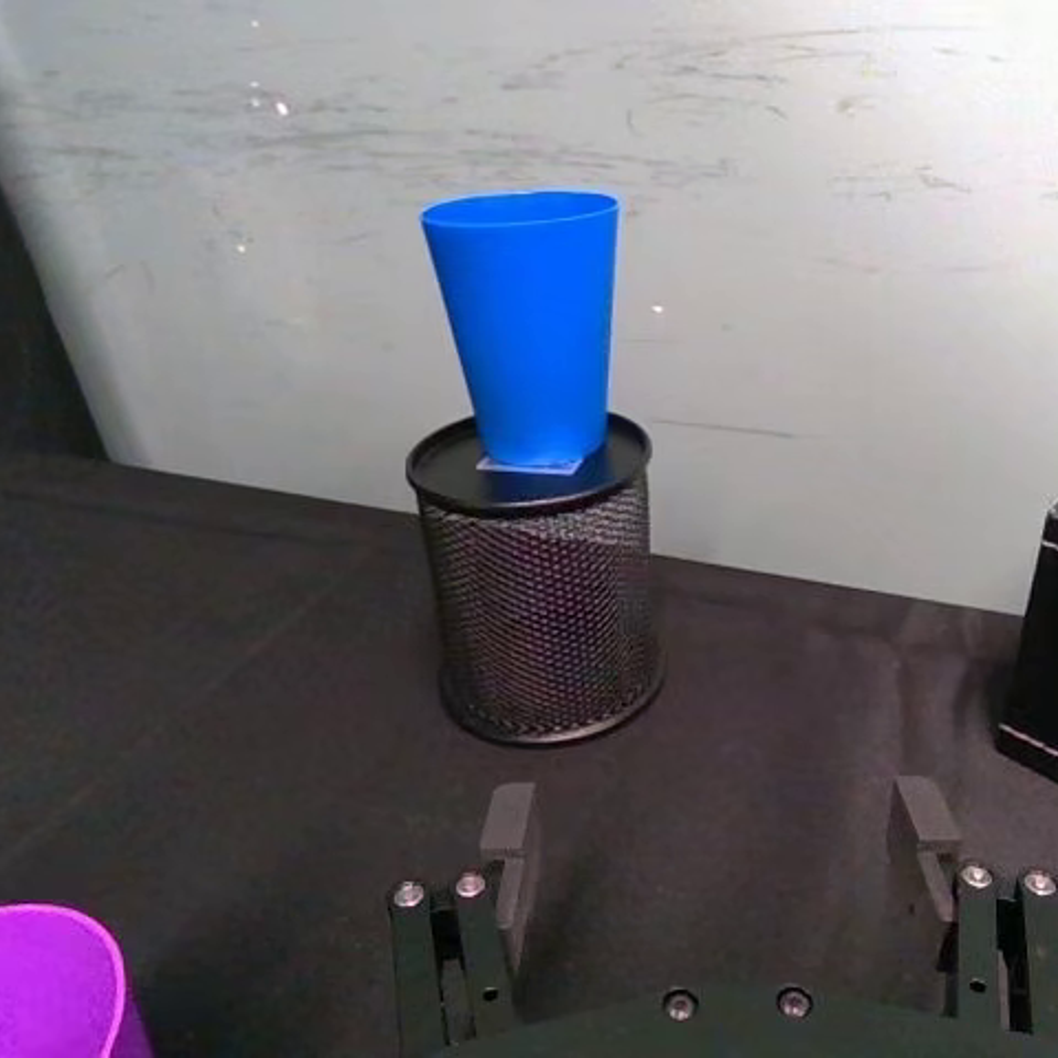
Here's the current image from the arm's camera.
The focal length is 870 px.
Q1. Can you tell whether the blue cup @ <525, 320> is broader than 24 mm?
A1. yes

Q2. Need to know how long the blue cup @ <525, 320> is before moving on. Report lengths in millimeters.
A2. 97 mm

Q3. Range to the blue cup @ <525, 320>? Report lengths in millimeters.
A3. 265 mm

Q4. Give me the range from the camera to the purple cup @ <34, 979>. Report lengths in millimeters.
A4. 168 mm

